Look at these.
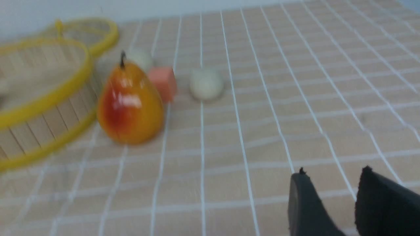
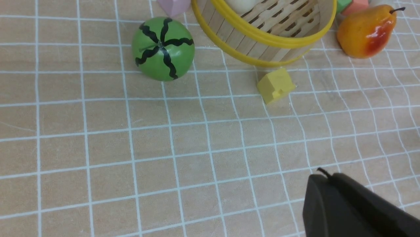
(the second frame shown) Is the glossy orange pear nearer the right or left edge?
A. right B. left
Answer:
A
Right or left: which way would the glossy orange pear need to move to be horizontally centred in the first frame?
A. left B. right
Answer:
B
